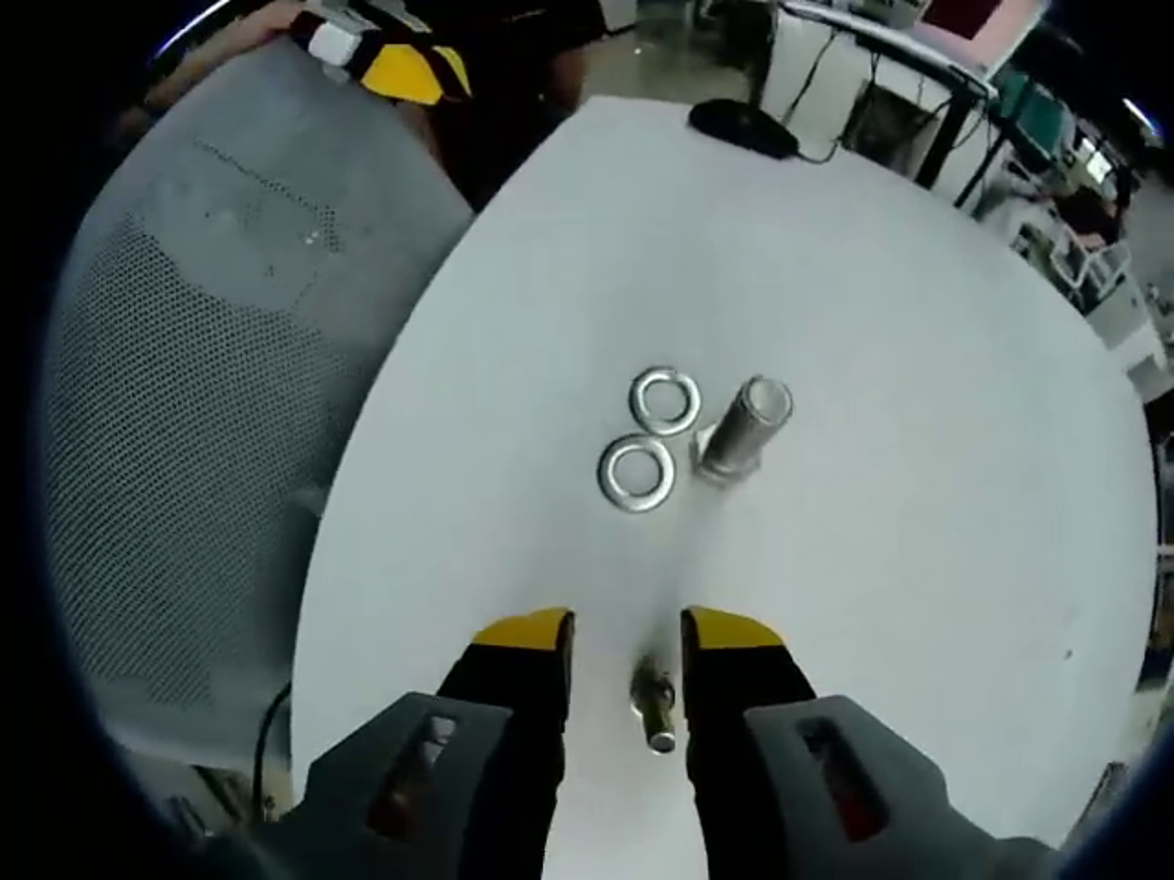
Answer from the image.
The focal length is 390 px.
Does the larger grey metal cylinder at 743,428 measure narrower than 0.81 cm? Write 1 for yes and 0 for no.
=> 0
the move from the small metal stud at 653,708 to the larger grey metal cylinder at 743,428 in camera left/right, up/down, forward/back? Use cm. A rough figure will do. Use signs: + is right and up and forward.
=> [+3, +10, +1]
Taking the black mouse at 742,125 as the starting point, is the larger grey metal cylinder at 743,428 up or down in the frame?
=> down
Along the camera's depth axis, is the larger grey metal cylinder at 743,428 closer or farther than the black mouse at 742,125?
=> closer
